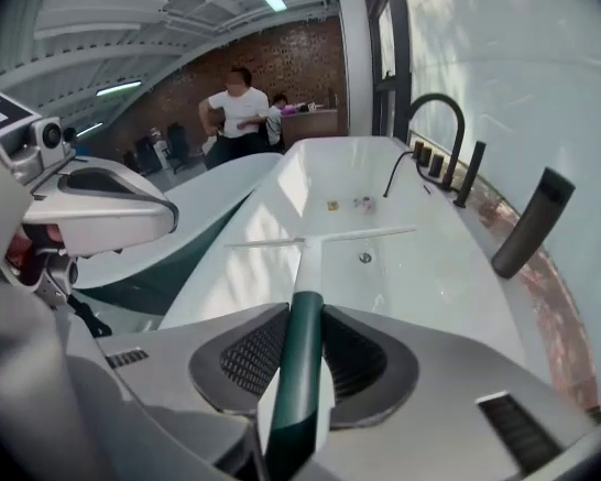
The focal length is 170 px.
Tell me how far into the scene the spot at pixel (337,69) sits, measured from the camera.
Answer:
196.5 centimetres
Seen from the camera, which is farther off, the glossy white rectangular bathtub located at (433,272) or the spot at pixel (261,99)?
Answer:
the spot at pixel (261,99)
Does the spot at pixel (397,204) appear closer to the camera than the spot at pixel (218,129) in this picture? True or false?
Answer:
true
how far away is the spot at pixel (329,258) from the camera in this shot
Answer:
84.2 centimetres
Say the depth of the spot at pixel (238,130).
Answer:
126.9 centimetres
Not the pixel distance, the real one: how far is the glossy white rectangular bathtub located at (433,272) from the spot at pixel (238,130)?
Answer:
168.8 centimetres
